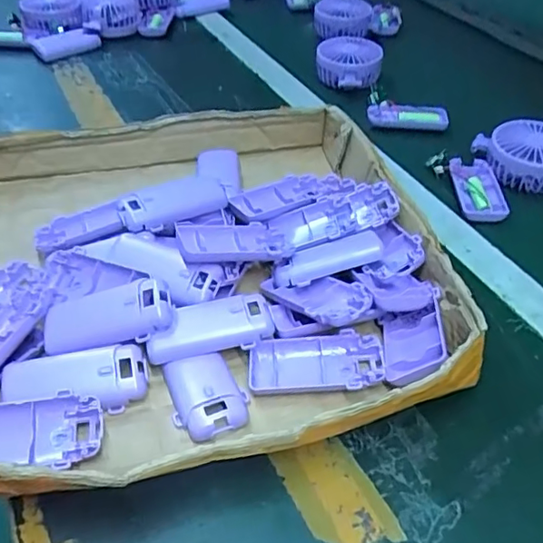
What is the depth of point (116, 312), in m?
0.39
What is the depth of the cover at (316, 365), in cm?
39.4
